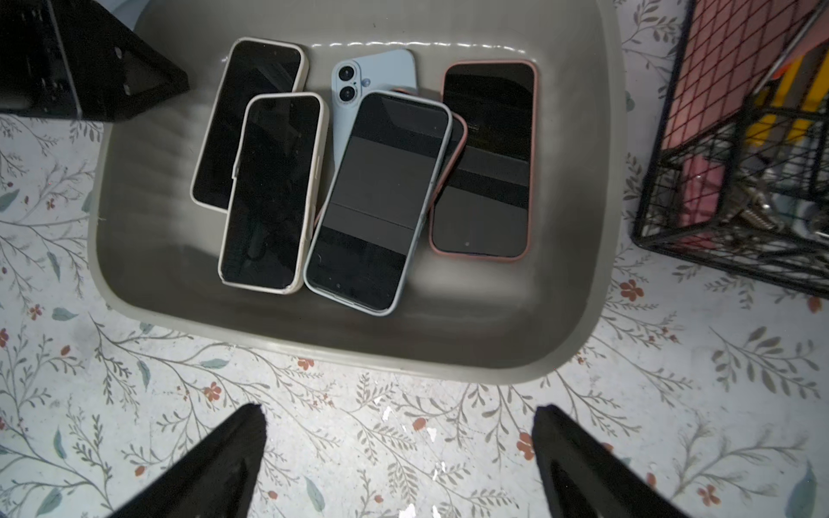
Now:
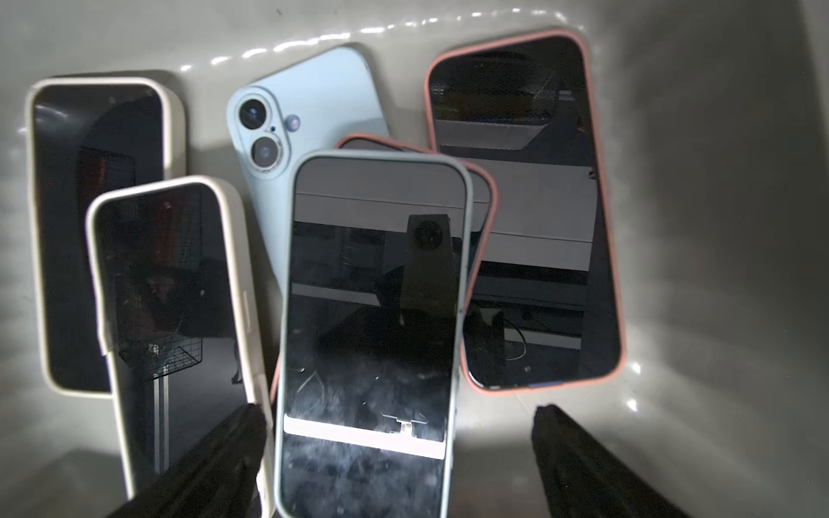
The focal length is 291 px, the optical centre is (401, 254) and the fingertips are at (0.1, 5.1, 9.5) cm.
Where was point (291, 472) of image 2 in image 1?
[316, 258]
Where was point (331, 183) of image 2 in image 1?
[378, 109]
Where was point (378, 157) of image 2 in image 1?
[406, 98]
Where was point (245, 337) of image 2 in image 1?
[313, 180]
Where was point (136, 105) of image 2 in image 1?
[287, 57]
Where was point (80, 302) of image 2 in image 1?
[224, 155]
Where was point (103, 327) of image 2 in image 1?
[237, 162]
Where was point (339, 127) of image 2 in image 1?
[390, 87]
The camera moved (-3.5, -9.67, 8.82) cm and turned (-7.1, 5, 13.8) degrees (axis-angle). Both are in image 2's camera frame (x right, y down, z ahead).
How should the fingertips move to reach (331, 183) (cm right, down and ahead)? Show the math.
Match in image 1: (378, 109)
Lens distortion: small, but non-square pixels can throw off triangulation
Depth ≈ 12.4 cm
Right of the camera ≈ -3.0 cm
Down from the camera ≈ -2.8 cm
Offset = (right, down, depth) - fingertips = (-3.0, -2.8, 12.4) - (0.1, 5.1, 9.5) = (-3.1, -7.9, 2.9) cm
Would the fingertips close on that exact spot? no
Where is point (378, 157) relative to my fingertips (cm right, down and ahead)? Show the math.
Match in image 1: (406, 98)
Lens distortion: small, but non-square pixels can throw off triangulation
Depth ≈ 12.0 cm
Right of the camera ≈ -0.9 cm
Down from the camera ≈ -3.7 cm
Offset = (right, down, depth) - fingertips = (-0.9, -3.7, 12.0) - (0.1, 5.1, 9.5) = (-1.0, -8.8, 2.5) cm
Would the fingertips close on that exact spot? no
